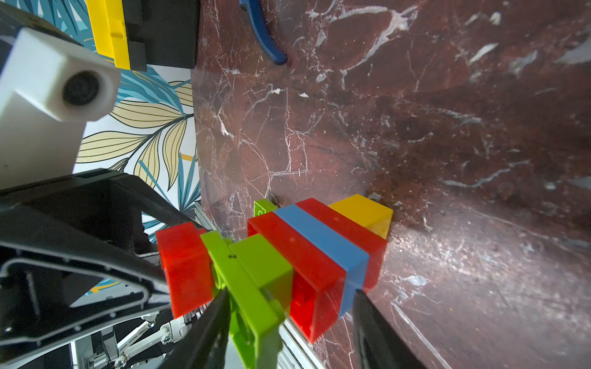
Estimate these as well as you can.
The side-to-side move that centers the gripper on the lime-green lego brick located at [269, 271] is 0.4 in left.
